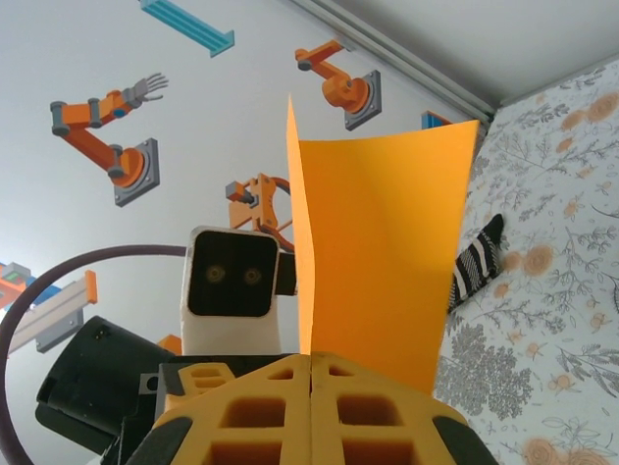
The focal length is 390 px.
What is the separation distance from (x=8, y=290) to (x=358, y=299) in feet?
2.22

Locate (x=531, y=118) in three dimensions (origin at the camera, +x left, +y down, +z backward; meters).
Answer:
(-0.337, -0.174, -0.583)

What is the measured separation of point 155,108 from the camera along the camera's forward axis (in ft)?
2.10

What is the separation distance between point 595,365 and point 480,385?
13.1 centimetres

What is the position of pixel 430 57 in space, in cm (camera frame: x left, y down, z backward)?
(-22.8, -33.1, -72.6)

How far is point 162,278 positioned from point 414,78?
0.58 meters

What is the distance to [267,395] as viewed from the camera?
0.235 ft

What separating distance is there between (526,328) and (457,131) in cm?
38.8

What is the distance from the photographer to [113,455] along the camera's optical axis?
0.758ft

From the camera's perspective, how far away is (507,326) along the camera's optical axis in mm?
436

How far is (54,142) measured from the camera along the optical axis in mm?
605

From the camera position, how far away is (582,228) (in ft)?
1.33

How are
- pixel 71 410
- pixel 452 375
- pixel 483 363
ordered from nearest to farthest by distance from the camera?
pixel 71 410
pixel 483 363
pixel 452 375

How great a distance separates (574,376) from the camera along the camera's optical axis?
0.34 m

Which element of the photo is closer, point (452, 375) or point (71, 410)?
point (71, 410)

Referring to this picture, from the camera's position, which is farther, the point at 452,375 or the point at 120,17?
the point at 120,17

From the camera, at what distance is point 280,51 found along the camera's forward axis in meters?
0.68

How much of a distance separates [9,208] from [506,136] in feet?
2.59

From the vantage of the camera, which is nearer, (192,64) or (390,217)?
(390,217)

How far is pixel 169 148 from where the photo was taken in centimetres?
64.2

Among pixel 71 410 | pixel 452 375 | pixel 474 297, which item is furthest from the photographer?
pixel 474 297

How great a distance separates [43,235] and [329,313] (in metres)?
0.65

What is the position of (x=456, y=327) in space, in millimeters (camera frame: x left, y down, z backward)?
(-197, 127, -516)
